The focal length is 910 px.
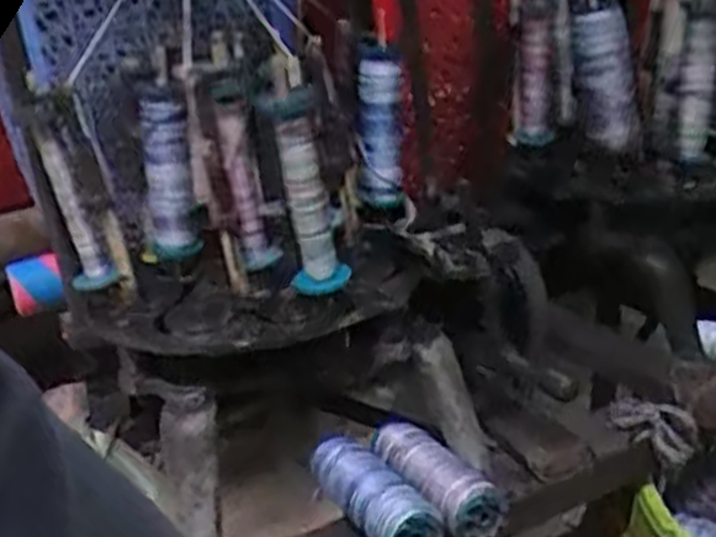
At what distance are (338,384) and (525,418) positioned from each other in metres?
0.213

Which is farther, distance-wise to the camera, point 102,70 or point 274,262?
point 102,70

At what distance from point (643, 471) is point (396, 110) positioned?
0.416 m

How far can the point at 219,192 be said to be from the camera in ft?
2.405

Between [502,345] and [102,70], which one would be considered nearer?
[502,345]

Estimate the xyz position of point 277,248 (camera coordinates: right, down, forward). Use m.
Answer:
(-0.065, -0.016, 0.735)

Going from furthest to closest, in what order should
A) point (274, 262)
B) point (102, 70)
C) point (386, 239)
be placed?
point (102, 70)
point (386, 239)
point (274, 262)

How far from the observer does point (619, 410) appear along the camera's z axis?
0.875m

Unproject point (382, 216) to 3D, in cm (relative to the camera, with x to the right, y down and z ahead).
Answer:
(2.3, -4.8, 83.3)

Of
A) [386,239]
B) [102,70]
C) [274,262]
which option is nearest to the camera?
[274,262]

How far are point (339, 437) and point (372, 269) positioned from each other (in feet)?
0.494

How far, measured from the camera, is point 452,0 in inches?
37.55

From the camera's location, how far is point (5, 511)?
0.173 metres

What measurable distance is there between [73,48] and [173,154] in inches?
8.33

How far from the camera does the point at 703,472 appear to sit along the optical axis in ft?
3.273

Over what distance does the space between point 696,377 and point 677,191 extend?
239mm

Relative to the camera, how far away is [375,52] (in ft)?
2.570

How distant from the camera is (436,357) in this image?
2.560 feet

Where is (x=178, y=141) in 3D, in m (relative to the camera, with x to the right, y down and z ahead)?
(-0.152, -0.108, 0.765)

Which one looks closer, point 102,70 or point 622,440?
point 622,440

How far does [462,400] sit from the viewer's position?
79.6 cm

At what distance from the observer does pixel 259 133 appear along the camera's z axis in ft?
2.360

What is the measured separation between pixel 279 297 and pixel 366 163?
0.165m
